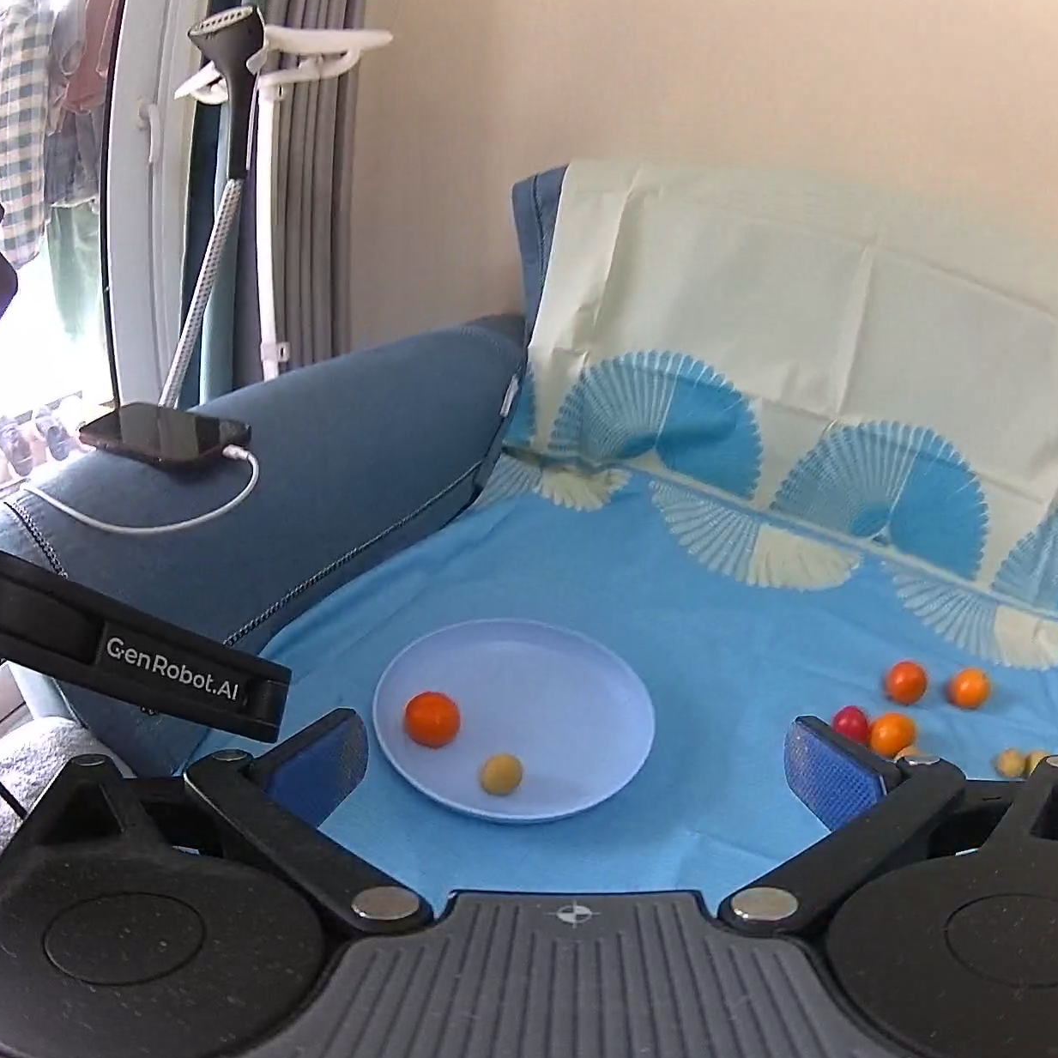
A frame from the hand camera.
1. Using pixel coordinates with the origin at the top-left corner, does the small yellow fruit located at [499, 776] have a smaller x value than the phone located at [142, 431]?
no
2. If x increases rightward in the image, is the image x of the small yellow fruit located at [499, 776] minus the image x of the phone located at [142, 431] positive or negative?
positive
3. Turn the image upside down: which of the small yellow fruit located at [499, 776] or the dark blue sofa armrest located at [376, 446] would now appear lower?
the dark blue sofa armrest
